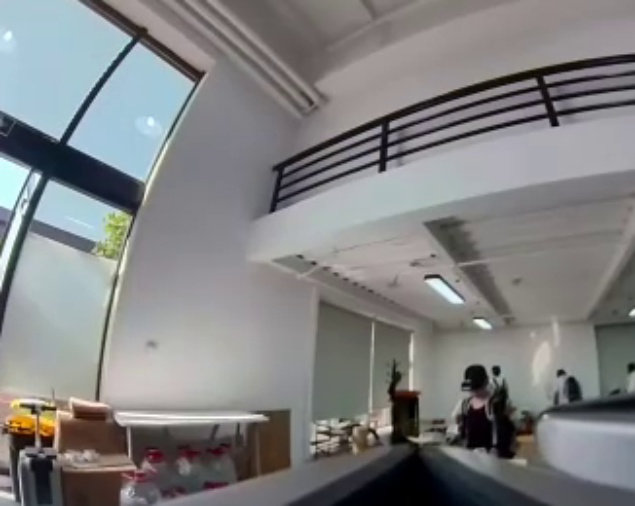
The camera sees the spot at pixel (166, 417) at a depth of 2.12 metres.
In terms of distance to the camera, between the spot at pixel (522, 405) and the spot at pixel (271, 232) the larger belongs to the spot at pixel (522, 405).
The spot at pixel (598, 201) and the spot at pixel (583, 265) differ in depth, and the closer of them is the spot at pixel (598, 201).
